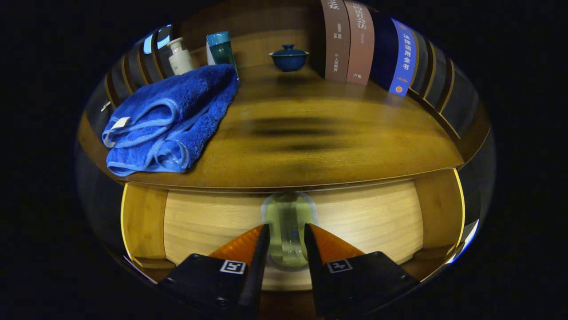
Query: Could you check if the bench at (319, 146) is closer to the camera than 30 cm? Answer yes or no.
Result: Yes.
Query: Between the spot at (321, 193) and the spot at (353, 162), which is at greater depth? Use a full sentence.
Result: Seen from the camera, of the spot at (321, 193) and the spot at (353, 162) the further one is the spot at (321, 193).
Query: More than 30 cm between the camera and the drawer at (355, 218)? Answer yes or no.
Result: No.
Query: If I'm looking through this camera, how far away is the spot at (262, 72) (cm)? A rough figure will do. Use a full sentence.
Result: From the viewpoint of this photo, the spot at (262, 72) is 23 cm away.
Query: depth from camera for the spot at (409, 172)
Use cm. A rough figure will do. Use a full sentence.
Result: The picture puts the spot at (409, 172) at a depth of 9 cm.
